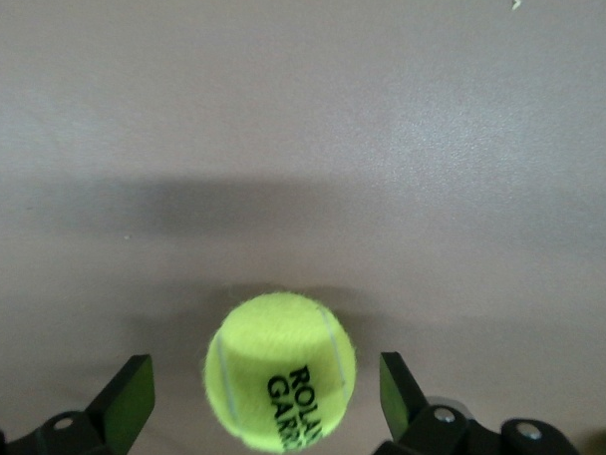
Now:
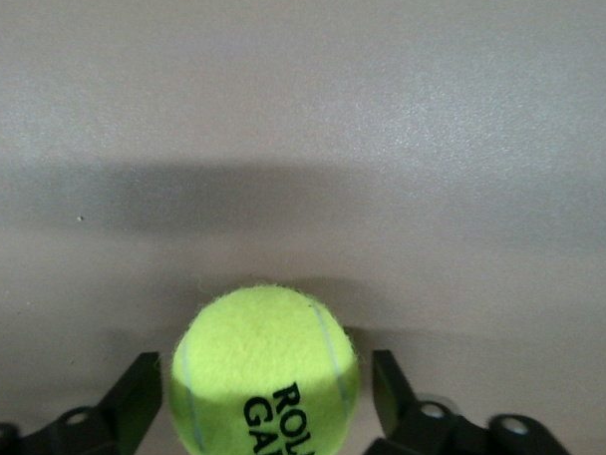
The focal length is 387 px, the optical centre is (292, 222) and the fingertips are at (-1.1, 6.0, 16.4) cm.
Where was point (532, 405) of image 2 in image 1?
[521, 393]
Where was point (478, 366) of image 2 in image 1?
[469, 357]
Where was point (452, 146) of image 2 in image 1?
[448, 156]
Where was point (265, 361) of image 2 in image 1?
[283, 350]
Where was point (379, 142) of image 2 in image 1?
[380, 155]
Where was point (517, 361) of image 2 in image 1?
[507, 353]
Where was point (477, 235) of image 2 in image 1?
[470, 239]
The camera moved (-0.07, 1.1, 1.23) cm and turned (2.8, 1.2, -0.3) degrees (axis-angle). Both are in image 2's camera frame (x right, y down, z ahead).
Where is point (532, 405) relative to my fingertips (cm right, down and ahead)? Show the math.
In image 1: (521, 393)
Lens distortion: small
Corrected for the turn = (521, 393) rotated by (-2.8, -1.2, 0.3) degrees = (514, 415)
Shift in x = 514 − 532 = -18 px
Pixels from centre = 514 − 292 = 222 px
Depth = (focal length × move right − pixels from centre × move ahead) / shift = (387 × (-0.07) − 222 × 1.23) / (-18) = (-27.09 − 273.06) / (-18) = -300.15 / (-18) = 16.7 cm
Right of the camera ≈ 10.5 cm
Down from the camera ≈ 8.0 cm
Offset = (right, down, depth) − fingertips = (10.5, 8.0, 16.7) − (-1.1, 6.0, 16.4) = (11.6, 2.0, 0.3) cm
Between the fingers? no
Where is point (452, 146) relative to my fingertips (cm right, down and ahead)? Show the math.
In image 1: (448, 156)
Lens distortion: small
Corrected for the turn = (448, 156) rotated by (-2.8, -1.2, 0.3) degrees = (438, 177)
Shift in y = 177 − 146 = 31 px
Pixels from centre = 177 − 222 = -45 px
Depth = (focal length × move down − pixels from centre × move ahead) / shift = (387 × 1.1 − (-45) × 1.23) / 31 = (425.7 − (-55.35)) / 31 = 481.05 / 31 = 15.5 cm
Right of the camera = (x − centre x) × depth / focal length = (452 − 292) × 15.5 / 387 = 6.4 cm
Down from the camera = (y − centre y) × depth / focal length = (146 − 222) × 15.5 / 387 = -3.0 cm
Offset = (right, down, depth) − fingertips = (6.4, -3.0, 15.5) − (-1.1, 6.0, 16.4) = (7.5, -9.0, -0.9) cm
Between the fingers? no
